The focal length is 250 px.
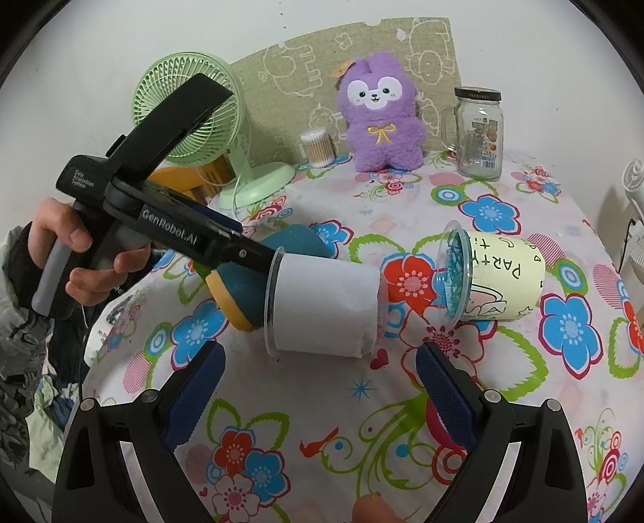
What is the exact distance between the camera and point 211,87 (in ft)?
0.347

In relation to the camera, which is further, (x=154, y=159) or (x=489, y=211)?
(x=489, y=211)

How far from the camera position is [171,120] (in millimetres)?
102

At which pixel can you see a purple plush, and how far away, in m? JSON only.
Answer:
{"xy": [380, 121], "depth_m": 0.327}

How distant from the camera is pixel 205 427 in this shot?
0.164 m

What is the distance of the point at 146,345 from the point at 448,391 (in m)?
0.328

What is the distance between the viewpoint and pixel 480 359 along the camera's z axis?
0.146 m

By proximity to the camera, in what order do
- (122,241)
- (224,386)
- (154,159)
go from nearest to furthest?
(154,159) → (122,241) → (224,386)

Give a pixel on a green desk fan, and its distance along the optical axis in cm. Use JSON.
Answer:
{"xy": [213, 139], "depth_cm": 32.9}

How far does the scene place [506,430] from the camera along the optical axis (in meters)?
0.047

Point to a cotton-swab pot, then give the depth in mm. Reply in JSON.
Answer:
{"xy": [317, 147], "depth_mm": 445}

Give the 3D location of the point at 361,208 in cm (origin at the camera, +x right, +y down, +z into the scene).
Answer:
(5.5, -8.9, 32.3)

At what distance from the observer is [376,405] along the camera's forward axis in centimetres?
15.0

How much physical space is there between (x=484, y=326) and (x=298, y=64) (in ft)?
1.717

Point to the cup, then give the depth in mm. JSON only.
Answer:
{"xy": [322, 312], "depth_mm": 141}

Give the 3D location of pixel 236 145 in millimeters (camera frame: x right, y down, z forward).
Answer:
(-162, -252, 415)

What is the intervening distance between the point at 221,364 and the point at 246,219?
32.9cm

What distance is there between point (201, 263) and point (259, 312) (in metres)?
0.075

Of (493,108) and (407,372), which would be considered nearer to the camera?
(407,372)

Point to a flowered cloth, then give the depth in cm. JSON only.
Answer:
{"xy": [403, 423], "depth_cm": 13.6}

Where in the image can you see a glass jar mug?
(479, 133)

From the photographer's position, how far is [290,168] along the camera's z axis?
0.479 metres

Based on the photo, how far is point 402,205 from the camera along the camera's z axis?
0.303 meters
